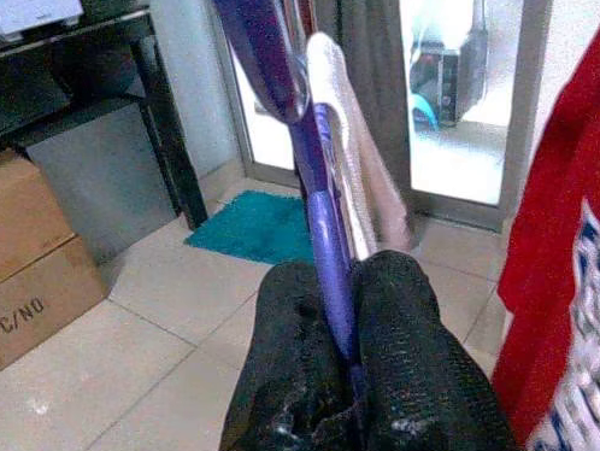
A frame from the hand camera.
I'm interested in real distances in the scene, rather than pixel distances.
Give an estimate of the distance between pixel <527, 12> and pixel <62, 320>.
50.6 inches
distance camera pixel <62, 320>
49.6 inches
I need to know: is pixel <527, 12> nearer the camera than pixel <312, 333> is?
no
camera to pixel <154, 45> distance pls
50.6 inches
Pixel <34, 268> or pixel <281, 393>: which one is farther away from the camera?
pixel <34, 268>
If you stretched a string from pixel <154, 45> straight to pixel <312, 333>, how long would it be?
53.4 inches
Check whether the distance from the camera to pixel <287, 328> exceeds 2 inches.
yes
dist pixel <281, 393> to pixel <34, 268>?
50.6 inches
